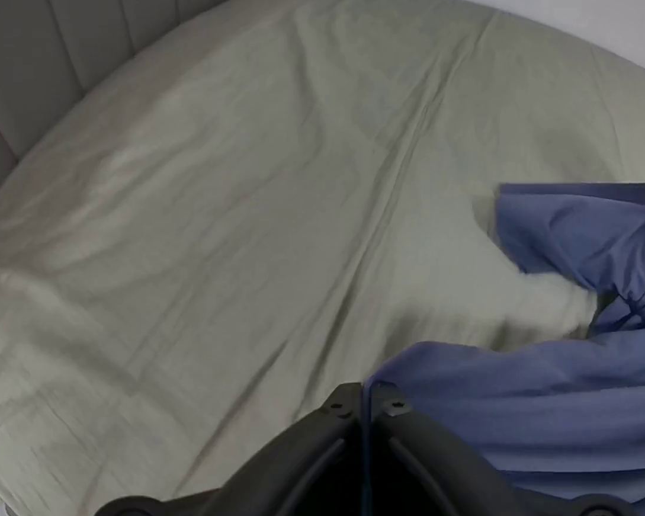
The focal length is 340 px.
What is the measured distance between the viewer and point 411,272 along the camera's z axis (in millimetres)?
252

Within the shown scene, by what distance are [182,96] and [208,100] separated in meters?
0.049

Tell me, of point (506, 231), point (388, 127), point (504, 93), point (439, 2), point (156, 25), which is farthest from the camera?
point (439, 2)

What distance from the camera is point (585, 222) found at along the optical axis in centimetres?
20.4

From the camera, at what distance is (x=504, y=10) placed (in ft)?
2.179

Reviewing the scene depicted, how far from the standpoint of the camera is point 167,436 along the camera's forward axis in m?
0.192

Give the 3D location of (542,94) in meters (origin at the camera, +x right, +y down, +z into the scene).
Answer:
(0.332, -0.254, 0.402)

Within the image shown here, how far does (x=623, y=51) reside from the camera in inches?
23.03

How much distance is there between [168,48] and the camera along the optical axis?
52.0 cm

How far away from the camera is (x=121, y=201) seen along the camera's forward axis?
30.7 cm

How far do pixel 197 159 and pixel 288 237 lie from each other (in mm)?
147

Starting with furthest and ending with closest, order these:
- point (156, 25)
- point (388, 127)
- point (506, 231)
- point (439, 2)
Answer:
1. point (439, 2)
2. point (156, 25)
3. point (388, 127)
4. point (506, 231)

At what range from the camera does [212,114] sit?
37.4 cm

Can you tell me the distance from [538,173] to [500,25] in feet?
1.764

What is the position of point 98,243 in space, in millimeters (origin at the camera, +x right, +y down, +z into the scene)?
(-216, -12, 280)

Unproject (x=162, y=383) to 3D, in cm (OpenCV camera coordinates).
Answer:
(-11.4, 8.7, 21.3)

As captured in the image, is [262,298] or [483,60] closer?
[262,298]

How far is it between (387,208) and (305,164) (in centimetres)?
9.3

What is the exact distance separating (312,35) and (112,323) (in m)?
0.523

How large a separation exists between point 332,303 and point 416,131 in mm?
220

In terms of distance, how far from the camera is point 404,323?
0.231m

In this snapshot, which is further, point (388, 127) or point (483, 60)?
point (483, 60)

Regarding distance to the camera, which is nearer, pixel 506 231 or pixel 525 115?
pixel 506 231
